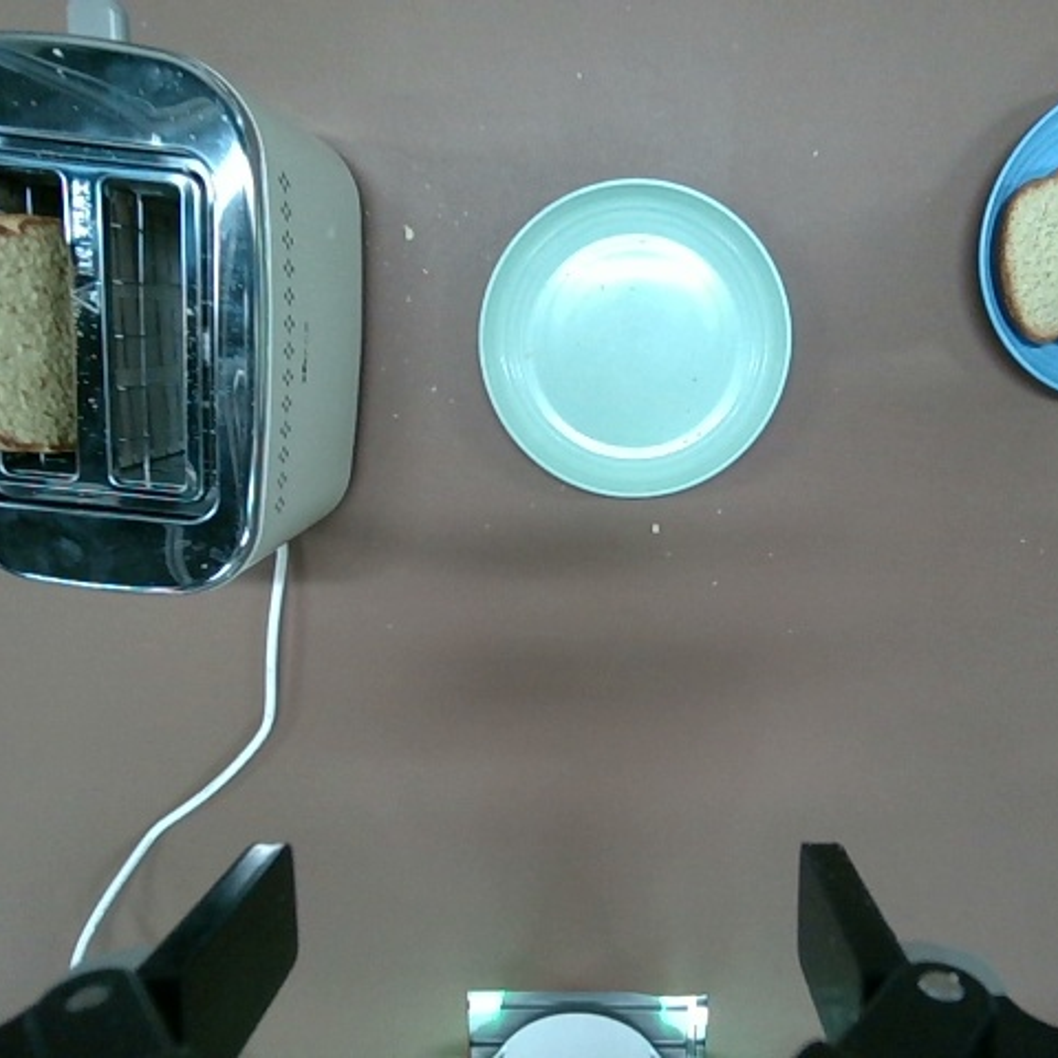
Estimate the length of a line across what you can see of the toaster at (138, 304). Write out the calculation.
Real span: about 24.3 cm
Opposite edges: (138, 47), (138, 589)
Span in pixels = 589 - 47 = 542 px
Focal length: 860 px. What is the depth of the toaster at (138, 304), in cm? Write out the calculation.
Depth = focal length * real span / span in pixels = 860 * 24.3 / 542 = 38.6 cm
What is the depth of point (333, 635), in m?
0.618
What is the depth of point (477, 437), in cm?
58.3
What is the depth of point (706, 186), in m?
0.545
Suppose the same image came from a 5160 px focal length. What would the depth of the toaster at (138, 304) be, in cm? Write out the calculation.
Depth = focal length * real span / span in pixels = 5160 * 24.3 / 542 = 231.3 cm
